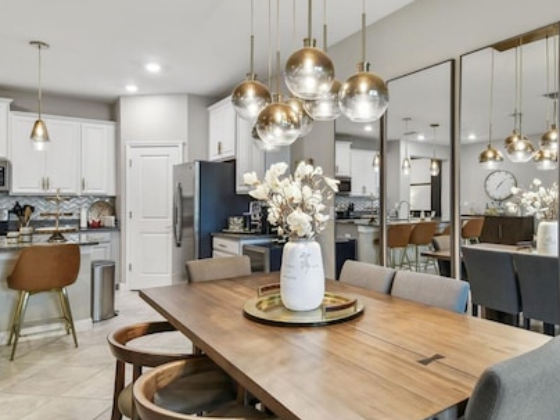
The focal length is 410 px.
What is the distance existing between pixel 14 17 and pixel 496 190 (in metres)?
4.07

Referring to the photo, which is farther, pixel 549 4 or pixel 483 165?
pixel 483 165

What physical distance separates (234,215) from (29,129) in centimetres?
302

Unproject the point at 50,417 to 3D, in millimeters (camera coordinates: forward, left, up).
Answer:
(2616, 1316, -1206)

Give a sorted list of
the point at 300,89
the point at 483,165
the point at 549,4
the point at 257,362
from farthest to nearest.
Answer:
1. the point at 483,165
2. the point at 549,4
3. the point at 300,89
4. the point at 257,362

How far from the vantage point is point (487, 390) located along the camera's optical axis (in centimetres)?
91

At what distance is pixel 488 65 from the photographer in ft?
8.27

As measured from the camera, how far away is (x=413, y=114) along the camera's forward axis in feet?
10.3

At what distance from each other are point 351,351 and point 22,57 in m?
4.91

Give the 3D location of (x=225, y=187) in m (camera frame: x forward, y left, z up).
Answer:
(5.26, 0.66, 0.28)

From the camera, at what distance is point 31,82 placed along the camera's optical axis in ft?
18.5

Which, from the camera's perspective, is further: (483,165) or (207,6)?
(207,6)

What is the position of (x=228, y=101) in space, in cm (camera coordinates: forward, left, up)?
(530, 63, 138)

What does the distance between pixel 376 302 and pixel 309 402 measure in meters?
1.00

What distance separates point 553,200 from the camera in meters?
2.16

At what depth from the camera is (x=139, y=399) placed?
120 centimetres

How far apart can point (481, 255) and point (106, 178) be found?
5.41 metres

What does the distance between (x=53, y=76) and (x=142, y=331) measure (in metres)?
4.57

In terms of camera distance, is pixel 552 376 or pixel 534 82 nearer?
pixel 552 376

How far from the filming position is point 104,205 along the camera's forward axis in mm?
6485

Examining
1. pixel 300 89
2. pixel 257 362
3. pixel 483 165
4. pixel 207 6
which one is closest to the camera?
pixel 257 362

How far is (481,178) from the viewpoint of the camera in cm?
264

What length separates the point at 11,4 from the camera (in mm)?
3433
